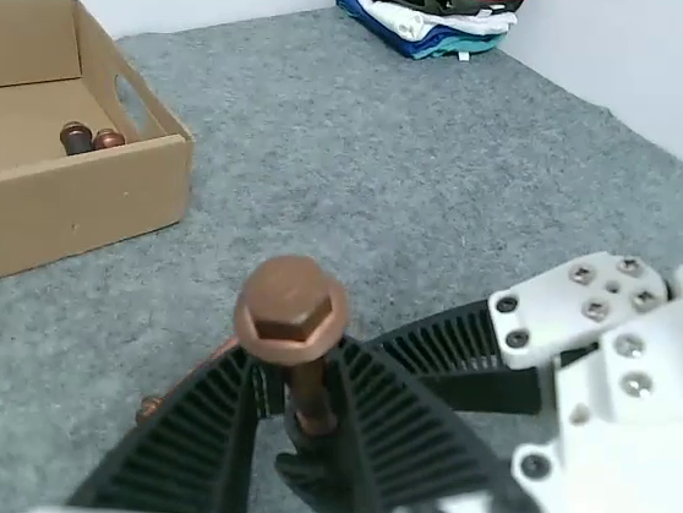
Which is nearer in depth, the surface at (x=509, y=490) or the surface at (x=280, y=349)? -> The surface at (x=509, y=490)
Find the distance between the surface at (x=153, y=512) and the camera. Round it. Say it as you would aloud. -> Eight centimetres
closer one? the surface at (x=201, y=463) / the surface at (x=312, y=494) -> The surface at (x=201, y=463)
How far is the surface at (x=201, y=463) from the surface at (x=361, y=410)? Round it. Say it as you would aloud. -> Three centimetres
